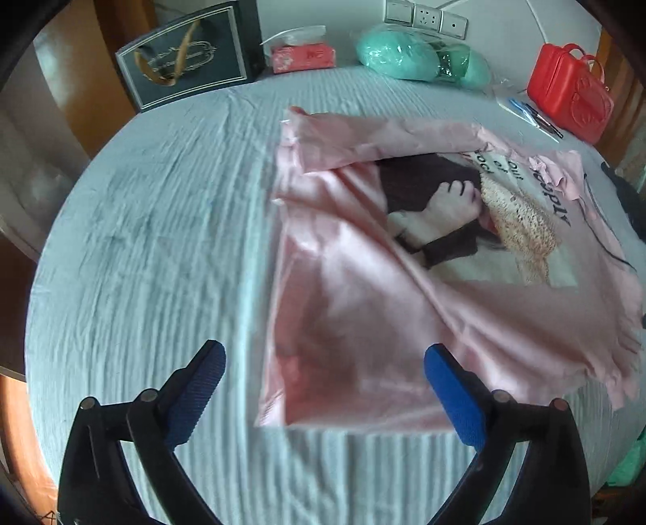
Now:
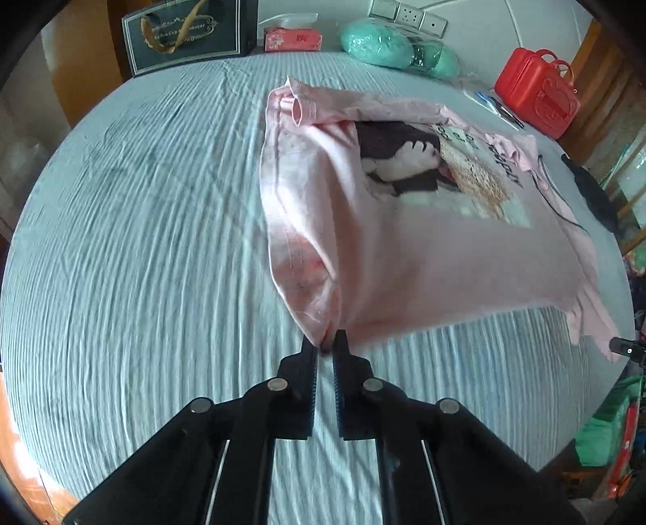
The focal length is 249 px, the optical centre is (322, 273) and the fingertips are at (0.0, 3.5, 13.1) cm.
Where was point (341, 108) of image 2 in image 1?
[355, 146]
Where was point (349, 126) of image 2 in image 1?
[369, 167]
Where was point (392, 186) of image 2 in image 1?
[423, 254]
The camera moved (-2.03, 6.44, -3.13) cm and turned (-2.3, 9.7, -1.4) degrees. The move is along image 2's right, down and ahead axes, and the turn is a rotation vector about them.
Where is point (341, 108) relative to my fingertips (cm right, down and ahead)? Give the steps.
Same point in image 1: (355, 146)
Lens distortion: too large to triangulate
Depth ≈ 22.4 cm
Right of the camera ≈ 2.1 cm
Down from the camera ≈ -17.6 cm
Offset = (right, down, depth) - fingertips = (2.1, -17.6, 22.4) - (0.0, 3.5, 13.1) = (2.1, -21.1, 9.3) cm
If I closed now, would that point be between the fingertips? no
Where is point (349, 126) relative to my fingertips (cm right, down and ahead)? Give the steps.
Same point in image 1: (369, 167)
Lens distortion: too large to triangulate
Depth ≈ 21.5 cm
Right of the camera ≈ 2.7 cm
Down from the camera ≈ -14.6 cm
Offset = (right, down, depth) - fingertips = (2.7, -14.6, 21.5) - (0.0, 3.5, 13.1) = (2.7, -18.1, 8.4) cm
If I closed now, would that point be between the fingertips? no
